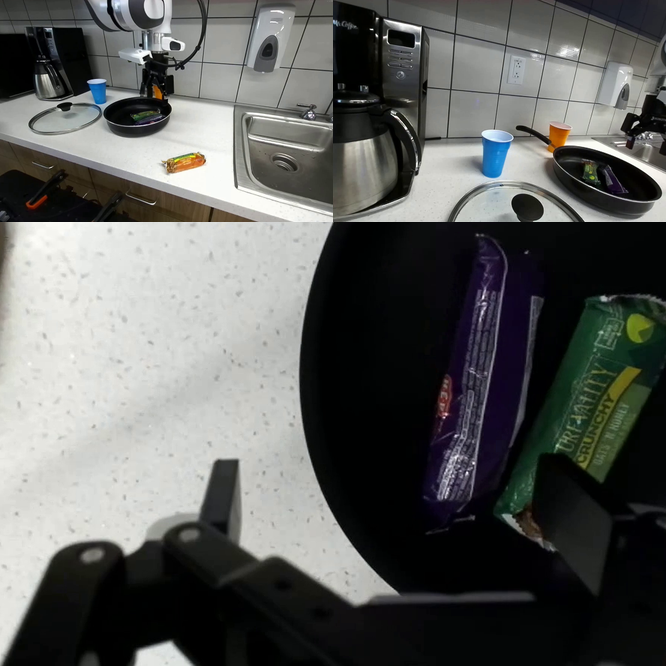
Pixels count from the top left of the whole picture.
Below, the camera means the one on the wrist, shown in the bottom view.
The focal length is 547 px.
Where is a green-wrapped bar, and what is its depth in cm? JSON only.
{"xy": [597, 386], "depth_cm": 25.6}
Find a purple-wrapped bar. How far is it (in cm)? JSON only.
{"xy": [478, 386], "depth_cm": 25.2}
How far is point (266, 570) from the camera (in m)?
0.094
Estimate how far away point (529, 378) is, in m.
0.252
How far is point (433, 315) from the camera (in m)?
0.269
